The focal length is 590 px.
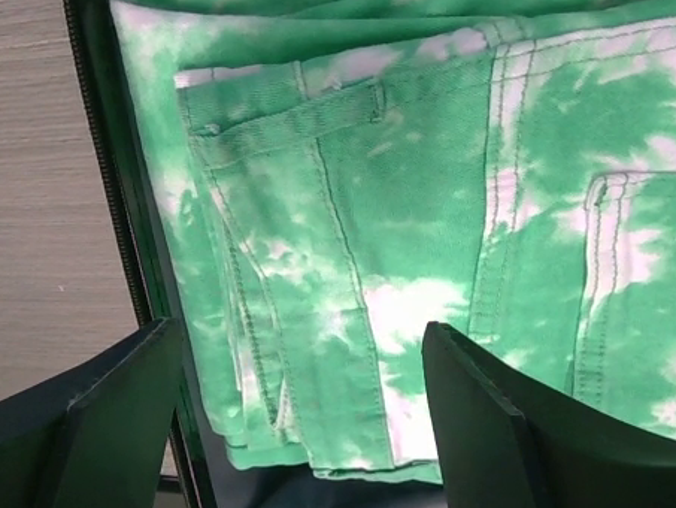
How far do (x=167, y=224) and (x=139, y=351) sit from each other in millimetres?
127

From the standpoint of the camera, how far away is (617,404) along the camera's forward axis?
0.768ft

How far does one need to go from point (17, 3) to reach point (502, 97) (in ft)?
0.89

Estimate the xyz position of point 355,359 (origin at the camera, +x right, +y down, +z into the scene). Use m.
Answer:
(0.007, 0.043, 0.242)

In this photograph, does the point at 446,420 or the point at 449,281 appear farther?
the point at 449,281

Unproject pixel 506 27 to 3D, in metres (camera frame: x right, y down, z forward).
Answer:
(0.047, -0.063, 0.165)

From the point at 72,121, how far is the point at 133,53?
0.16 m

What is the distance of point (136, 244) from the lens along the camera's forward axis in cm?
22.0

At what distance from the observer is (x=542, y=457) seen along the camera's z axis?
0.07 metres

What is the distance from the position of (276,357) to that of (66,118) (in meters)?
0.20

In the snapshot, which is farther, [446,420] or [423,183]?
[423,183]

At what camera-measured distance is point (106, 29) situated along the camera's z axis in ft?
0.63

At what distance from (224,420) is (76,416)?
0.682 feet

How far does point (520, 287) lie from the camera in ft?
0.70

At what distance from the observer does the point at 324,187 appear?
191 millimetres

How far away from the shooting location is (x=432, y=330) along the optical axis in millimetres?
136

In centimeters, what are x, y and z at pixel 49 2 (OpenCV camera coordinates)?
(-15.2, -13.2, 29.9)

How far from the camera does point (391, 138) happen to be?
0.18 m

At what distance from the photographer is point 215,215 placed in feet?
0.71

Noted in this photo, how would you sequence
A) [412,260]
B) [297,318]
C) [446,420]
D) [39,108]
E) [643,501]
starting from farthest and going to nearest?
1. [39,108]
2. [297,318]
3. [412,260]
4. [446,420]
5. [643,501]

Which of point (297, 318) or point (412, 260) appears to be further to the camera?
point (297, 318)

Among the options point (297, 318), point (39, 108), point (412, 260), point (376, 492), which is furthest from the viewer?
point (376, 492)

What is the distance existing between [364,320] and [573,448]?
16.5 centimetres
